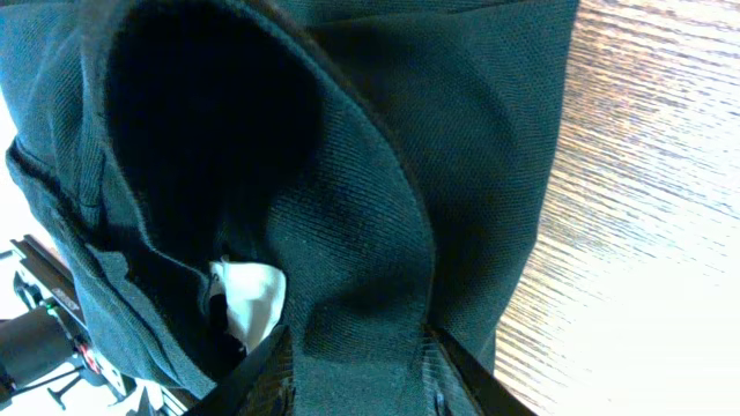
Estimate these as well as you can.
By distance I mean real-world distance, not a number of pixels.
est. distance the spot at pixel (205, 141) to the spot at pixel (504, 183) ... 8.2 cm
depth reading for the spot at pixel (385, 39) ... 9.5 cm
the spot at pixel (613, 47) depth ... 8.9 cm
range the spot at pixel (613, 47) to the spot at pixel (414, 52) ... 4.8 cm
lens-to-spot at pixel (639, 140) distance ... 9.3 cm
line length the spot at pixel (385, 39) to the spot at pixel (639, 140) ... 6.9 cm
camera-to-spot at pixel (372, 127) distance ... 8.2 cm
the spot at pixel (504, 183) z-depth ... 9.9 cm
